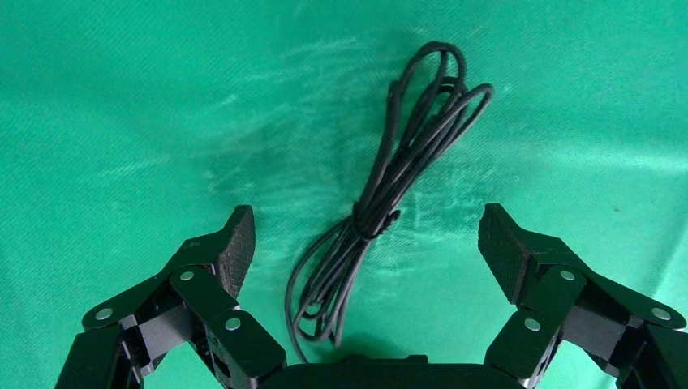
The scene depth at the point at (x=0, y=268) is 158 mm.
The depth of the point at (x=64, y=330) is 173 mm.
Comparing the point at (x=74, y=279) with the point at (x=91, y=365), the object at greater depth is the point at (x=74, y=279).
The image puts the point at (x=187, y=44) at a depth of 132 mm.
Along the camera's viewing axis, the point at (x=453, y=281) is 182 mm out.
From the lens, the point at (x=132, y=332) is about 88 mm away.
distance from the point at (x=64, y=330) to the point at (x=453, y=281) is roughly 196 mm
